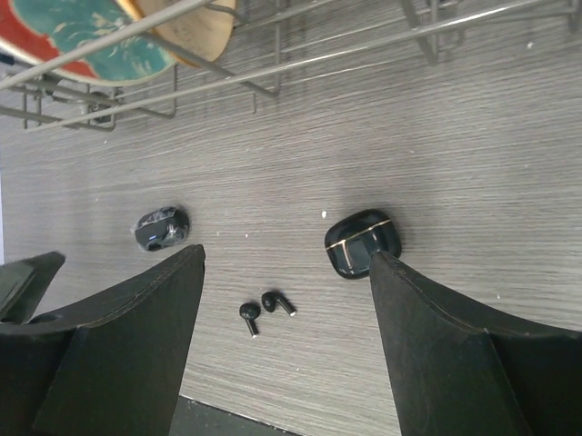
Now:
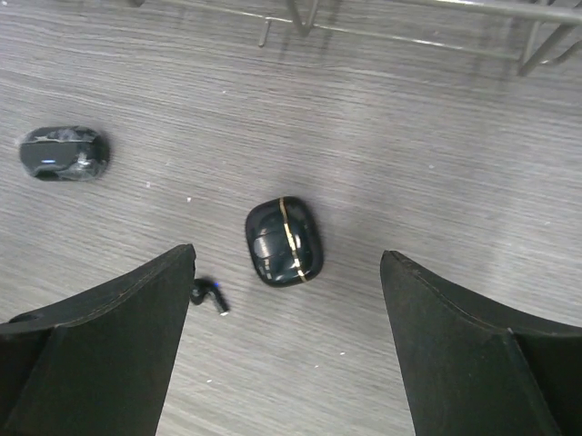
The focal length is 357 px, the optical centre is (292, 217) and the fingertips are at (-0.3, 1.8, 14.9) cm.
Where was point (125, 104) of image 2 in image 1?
[189, 181]
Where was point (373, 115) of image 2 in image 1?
[355, 128]
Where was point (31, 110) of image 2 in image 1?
[136, 206]
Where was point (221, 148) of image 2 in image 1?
[257, 191]
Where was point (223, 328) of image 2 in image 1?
[296, 325]
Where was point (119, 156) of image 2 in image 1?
[195, 219]
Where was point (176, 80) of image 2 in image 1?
[215, 152]
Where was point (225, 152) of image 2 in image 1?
[260, 192]
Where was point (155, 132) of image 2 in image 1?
[212, 194]
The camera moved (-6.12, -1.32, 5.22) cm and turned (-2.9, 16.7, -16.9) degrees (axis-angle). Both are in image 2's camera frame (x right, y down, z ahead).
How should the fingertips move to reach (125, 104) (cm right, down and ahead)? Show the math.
Same point in image 1: (189, 181)
Lens distortion: small
With the camera's turn undone = (189, 181) rotated by (2.9, -16.7, 16.9) degrees = (83, 107)
Parallax in x = 83 - 125 = -42 px
Pixels from centre = 83 - 292 = -209 px
Depth = (focal length * move right - pixels from centre * move ahead) / parallax = (357 * (-6.12) - (-209) * 5.22) / (-42) = (-2184.84 - (-1090.98)) / (-42) = -1093.86 / (-42) = 26.0 cm
Right of the camera: about -12.2 cm
Down from the camera: about -8.4 cm
From the fingertips = (right, down, depth) - fingertips = (-12.2, -8.4, 26.0) - (-0.3, 1.8, 14.9) = (-11.9, -10.2, 11.1) cm
Is that point where the fingertips would close? no
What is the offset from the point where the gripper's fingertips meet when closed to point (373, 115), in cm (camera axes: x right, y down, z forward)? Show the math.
Same point in image 1: (355, 128)
Lens distortion: small
With the camera's turn undone = (355, 128) rotated by (2.9, -16.7, 16.9) degrees = (277, 117)
Parallax in x = 277 - 373 = -96 px
Pixels from centre = 277 - 292 = -15 px
Depth = (focal length * move right - pixels from centre * move ahead) / parallax = (357 * (-6.12) - (-15) * 5.22) / (-96) = (-2184.84 - (-78.3)) / (-96) = -2106.54 / (-96) = 21.9 cm
Right of the camera = (x - centre x) * depth / focal length = (373 - 292) * 21.9 / 357 = 5.0 cm
Down from the camera = (y - centre y) * depth / focal length = (115 - 217) * 21.9 / 357 = -6.3 cm
From the fingertips = (right, down, depth) - fingertips = (5.0, -6.3, 21.9) - (-0.3, 1.8, 14.9) = (5.3, -8.1, 7.0) cm
Is that point where the fingertips would close? no
